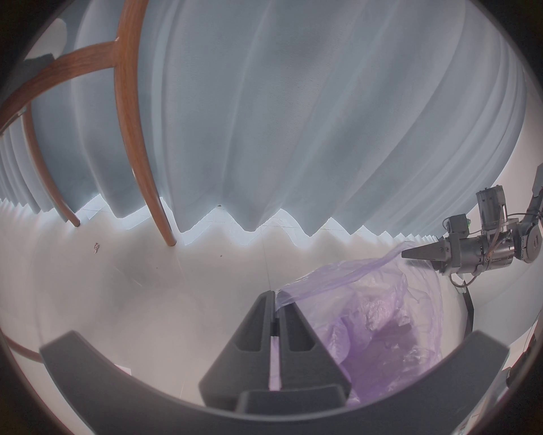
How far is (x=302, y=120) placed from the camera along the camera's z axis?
0.603 ft

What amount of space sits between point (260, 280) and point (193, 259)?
0.571 feet

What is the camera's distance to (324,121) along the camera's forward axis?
268mm

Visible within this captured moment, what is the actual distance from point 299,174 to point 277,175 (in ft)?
0.47

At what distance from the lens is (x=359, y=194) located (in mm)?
453

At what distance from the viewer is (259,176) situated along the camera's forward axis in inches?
10.92

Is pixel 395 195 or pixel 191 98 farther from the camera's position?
pixel 395 195

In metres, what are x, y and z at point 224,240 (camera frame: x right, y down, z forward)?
(-0.128, 0.064, 0.391)

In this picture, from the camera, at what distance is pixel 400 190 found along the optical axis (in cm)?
37.8

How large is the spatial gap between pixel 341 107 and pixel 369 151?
0.11 meters

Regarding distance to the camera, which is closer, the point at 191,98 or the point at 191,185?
the point at 191,98

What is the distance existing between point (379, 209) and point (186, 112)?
59.4 centimetres

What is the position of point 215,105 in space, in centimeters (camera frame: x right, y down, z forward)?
(-9.0, -17.9, 19.0)

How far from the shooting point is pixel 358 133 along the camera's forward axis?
0.847 ft

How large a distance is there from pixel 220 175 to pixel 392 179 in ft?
1.65

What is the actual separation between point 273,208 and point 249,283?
0.647 ft

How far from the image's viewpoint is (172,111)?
0.15m

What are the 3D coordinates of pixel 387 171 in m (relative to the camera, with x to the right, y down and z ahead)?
(0.359, -0.141, 0.369)

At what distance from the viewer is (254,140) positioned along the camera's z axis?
0.809 feet

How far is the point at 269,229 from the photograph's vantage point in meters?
0.47

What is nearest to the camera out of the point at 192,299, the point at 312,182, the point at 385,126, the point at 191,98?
the point at 191,98

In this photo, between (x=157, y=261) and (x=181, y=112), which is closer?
(x=181, y=112)

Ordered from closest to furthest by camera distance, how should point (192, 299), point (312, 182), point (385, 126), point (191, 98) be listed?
point (191, 98), point (385, 126), point (192, 299), point (312, 182)
